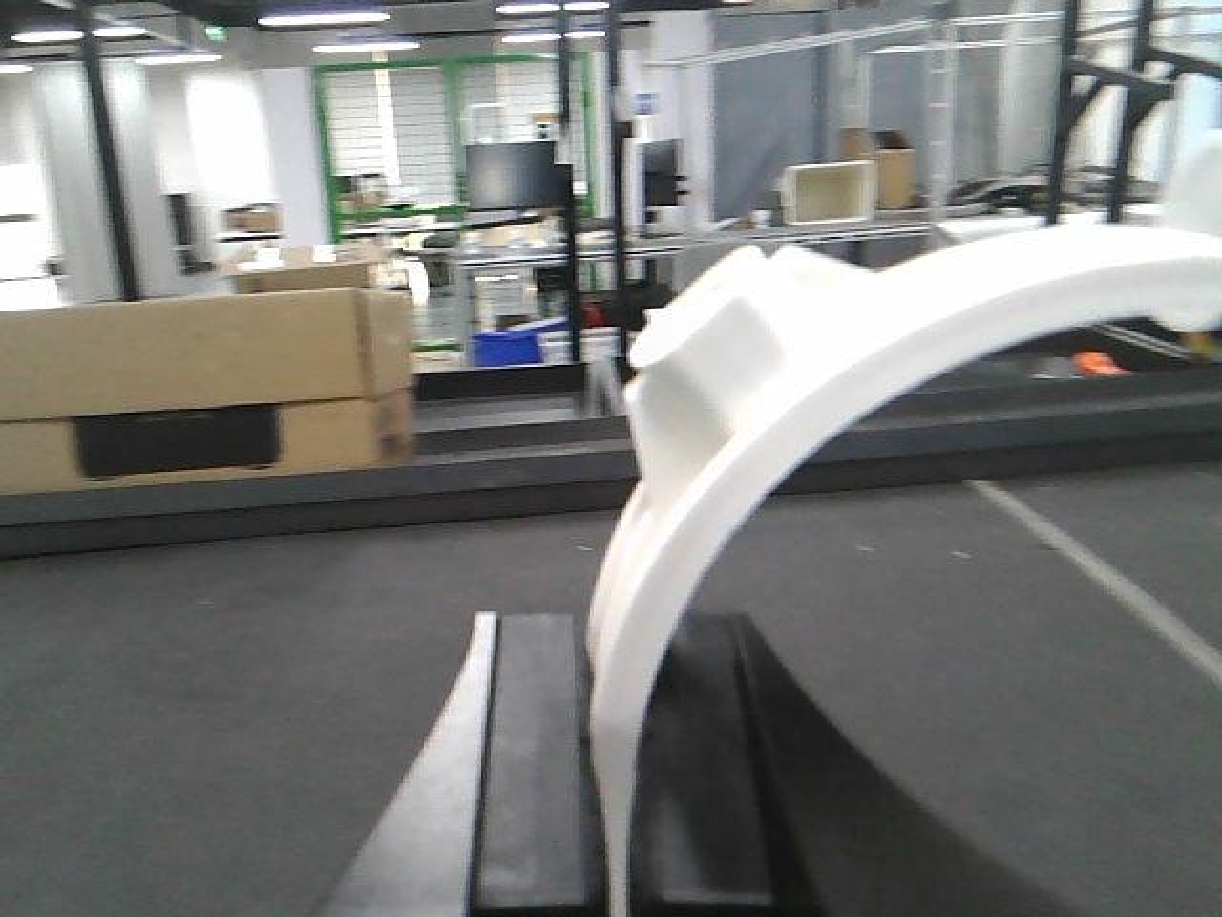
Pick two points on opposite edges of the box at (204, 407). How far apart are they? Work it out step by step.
Real size ≈ 21.5 cm
Opposite edges: (197, 299), (209, 478)
Size in the image = sqrt((209 - 197)^2 + (478 - 299)^2) = 179 px
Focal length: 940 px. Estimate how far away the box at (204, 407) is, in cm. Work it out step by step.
Depth = focal length * real size / size in the image = 940 * 21.5 / 179 = 112.9 cm
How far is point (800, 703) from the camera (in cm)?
9.4
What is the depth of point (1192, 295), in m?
0.080
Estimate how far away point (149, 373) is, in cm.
110.0
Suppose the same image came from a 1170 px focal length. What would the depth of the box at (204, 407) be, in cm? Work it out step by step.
Depth = focal length * real size / size in the image = 1170 * 21.5 / 179 = 140.5 cm
